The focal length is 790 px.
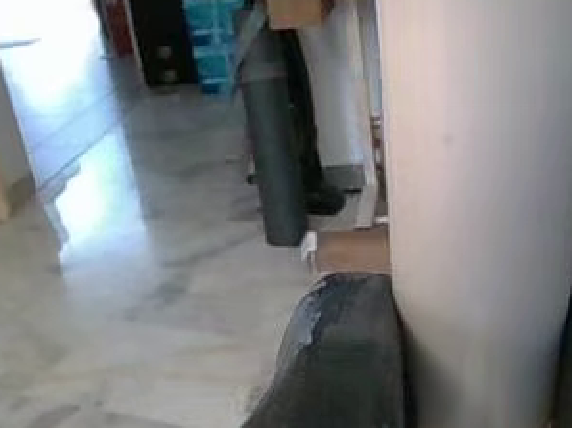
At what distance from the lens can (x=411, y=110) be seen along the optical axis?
7.4 cm

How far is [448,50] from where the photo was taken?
69 millimetres

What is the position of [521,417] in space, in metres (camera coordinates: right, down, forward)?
(0.027, 0.024, 0.086)

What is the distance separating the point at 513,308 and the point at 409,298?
1.2 centimetres

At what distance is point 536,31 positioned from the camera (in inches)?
2.62

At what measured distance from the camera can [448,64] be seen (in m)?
0.070

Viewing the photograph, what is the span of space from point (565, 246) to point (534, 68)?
0.021m

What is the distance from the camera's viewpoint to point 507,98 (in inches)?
2.72

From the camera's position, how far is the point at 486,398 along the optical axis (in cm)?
8.4

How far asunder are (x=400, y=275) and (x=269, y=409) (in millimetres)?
22

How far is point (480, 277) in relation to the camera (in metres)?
0.077

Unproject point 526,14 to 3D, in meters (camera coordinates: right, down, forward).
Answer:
(0.021, -0.017, 0.066)

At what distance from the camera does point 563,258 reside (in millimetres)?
79

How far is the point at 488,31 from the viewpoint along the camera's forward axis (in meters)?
0.067

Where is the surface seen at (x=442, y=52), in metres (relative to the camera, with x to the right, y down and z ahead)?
(0.014, -0.014, 0.070)
